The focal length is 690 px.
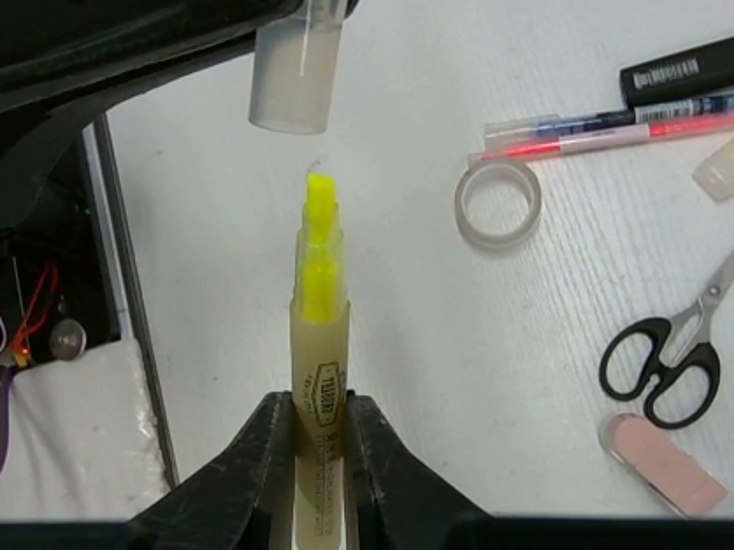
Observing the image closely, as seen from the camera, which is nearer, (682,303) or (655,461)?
(655,461)

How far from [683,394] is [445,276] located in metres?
0.145

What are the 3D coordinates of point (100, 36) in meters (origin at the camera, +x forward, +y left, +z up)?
(0.100, 0.039, 0.035)

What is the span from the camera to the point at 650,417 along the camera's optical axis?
380mm

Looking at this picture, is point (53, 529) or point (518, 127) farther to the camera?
point (518, 127)

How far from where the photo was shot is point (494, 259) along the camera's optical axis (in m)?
0.417

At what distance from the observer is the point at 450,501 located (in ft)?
0.280

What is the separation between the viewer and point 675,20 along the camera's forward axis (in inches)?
16.31

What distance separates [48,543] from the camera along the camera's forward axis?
31 millimetres

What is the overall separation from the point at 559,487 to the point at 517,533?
0.385 meters

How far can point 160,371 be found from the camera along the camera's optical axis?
1.499ft

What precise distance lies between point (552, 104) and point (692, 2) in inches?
3.70

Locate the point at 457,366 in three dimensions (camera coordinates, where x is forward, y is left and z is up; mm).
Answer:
(412, -53, -54)

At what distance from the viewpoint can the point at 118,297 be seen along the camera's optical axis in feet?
1.533

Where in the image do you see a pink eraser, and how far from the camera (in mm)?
[662, 466], 347 mm

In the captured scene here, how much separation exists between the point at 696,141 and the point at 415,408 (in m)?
0.218

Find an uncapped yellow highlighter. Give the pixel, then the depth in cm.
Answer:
[322, 357], 12.4 cm

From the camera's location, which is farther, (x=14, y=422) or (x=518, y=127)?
(x=14, y=422)

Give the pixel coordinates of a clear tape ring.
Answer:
(499, 204)

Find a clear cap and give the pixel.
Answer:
(294, 65)

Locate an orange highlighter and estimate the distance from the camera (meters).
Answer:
(729, 60), 0.390 meters

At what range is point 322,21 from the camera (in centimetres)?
9.8
